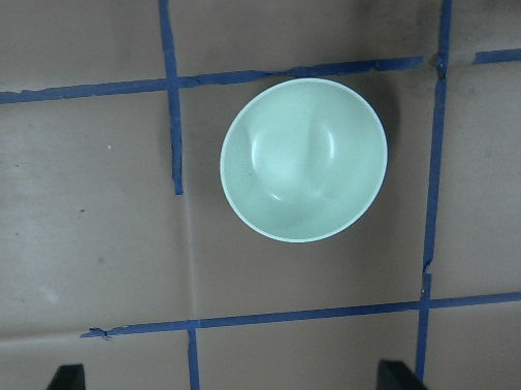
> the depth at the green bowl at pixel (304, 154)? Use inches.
17.0
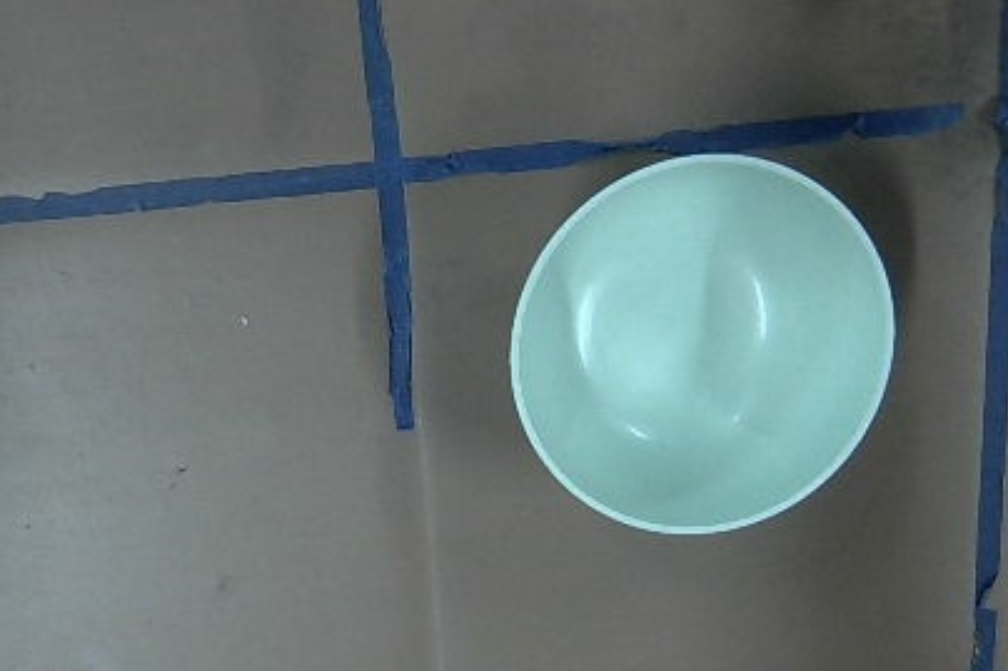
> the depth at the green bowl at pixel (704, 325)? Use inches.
17.7
